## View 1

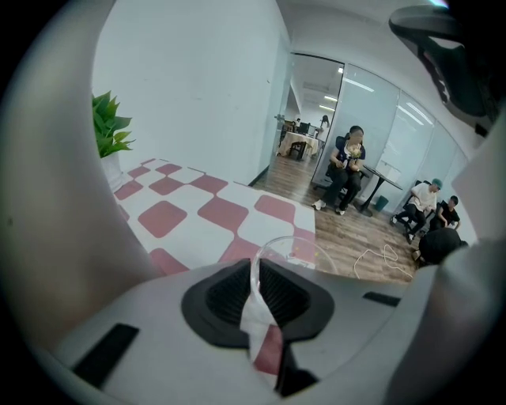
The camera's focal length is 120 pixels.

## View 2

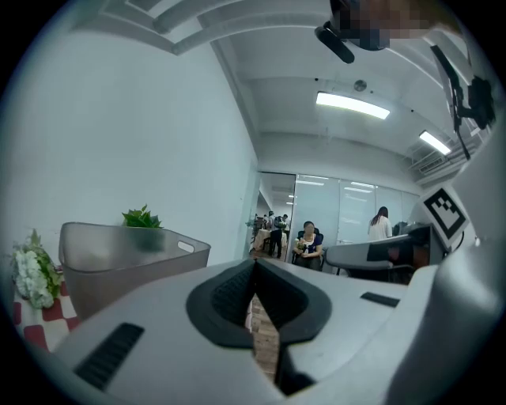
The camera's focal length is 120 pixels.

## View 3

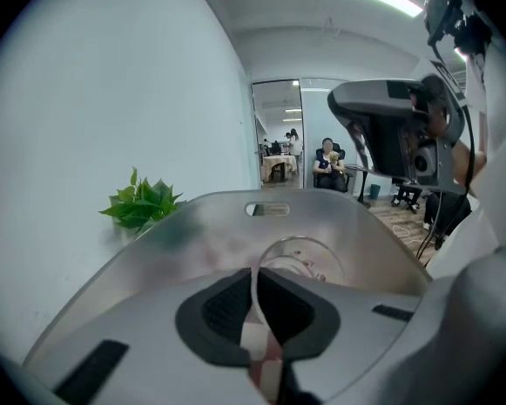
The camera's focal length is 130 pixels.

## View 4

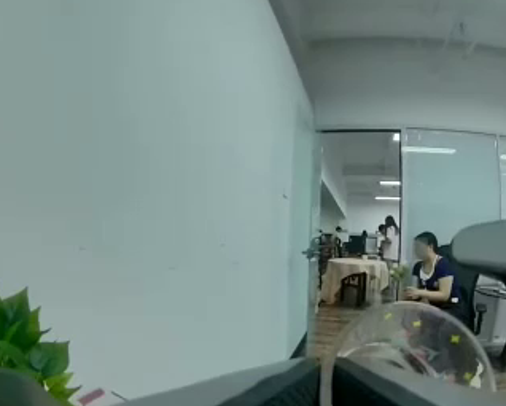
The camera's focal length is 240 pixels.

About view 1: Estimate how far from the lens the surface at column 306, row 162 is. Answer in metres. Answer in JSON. {"result_m": 3.336}
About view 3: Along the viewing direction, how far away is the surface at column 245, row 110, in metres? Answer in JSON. {"result_m": 1.676}
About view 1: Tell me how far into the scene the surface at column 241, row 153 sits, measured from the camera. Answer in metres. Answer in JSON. {"result_m": 1.097}
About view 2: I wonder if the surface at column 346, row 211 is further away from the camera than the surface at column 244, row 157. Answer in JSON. {"result": true}
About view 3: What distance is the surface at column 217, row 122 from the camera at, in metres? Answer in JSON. {"result_m": 0.841}
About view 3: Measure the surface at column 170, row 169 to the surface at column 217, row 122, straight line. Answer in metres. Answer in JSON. {"result_m": 0.596}
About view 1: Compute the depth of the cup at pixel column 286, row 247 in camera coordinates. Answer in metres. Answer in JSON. {"result_m": 0.128}
